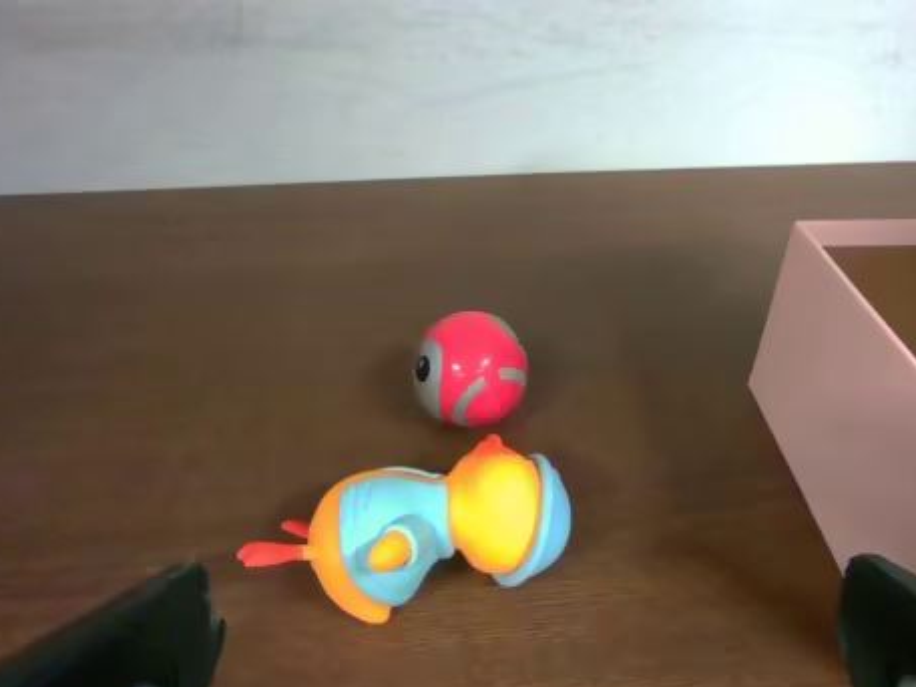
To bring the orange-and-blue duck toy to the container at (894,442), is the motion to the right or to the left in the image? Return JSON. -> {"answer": "right"}
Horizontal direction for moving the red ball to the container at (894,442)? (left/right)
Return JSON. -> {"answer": "right"}
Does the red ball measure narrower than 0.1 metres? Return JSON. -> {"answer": true}
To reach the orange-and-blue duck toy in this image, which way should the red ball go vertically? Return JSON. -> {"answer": "down"}
